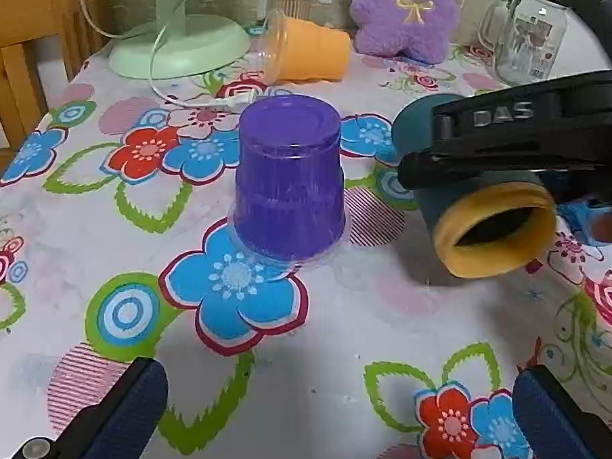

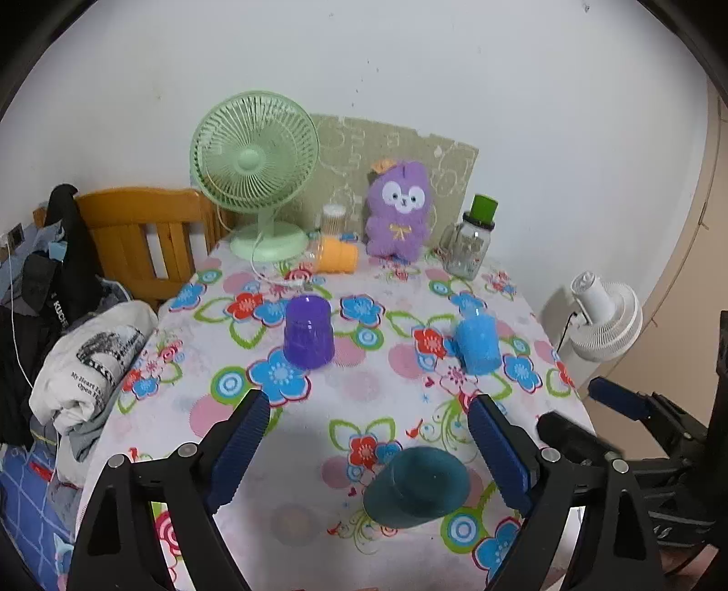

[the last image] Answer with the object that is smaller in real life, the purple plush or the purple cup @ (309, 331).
The purple cup
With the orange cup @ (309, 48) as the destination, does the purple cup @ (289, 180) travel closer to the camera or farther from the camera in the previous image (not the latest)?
Farther
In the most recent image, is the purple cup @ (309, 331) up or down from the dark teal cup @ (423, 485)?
Up
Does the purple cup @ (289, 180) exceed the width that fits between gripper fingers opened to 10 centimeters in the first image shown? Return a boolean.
False
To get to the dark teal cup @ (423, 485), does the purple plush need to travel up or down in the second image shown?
Down
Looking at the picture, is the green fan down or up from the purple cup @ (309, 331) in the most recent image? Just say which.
Up
